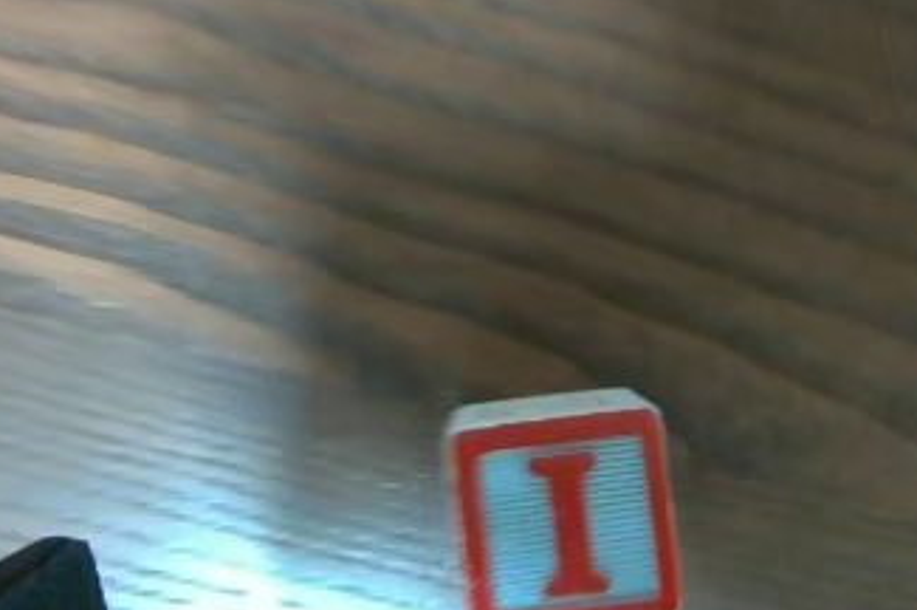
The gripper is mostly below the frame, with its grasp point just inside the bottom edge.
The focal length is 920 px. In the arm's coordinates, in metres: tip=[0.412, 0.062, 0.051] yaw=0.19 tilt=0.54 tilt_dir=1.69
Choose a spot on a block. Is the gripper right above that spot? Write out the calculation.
Block: pixel (568, 532)
Where the gripper would land: (498, 532)
Offset right in the picture ≈ 0.009 m
Offset up in the picture ≈ 0.000 m
Picture right, in the arm's axes = (cos(yaw), sin(yaw)) = (cos(0.19), sin(0.19)) = (0.982, 0.189)
Picture up, in the arm's axes = (-sin(yaw), cos(yaw)) = (-0.189, 0.982)
Move = offset right · picture right + offset up · picture up = 0.009 · (0.982, 0.189) + 0.000 · (-0.189, 0.982) = (0.009, 0.002) m
New position = tip + move = (0.412, 0.062) + (0.009, 0.002) = (0.421, 0.064) m
Distance to move = √(0.009² + 0.002²) = 0.009 m
Lined up (within 0.02 m)? 0.009 < 0.02, so yes
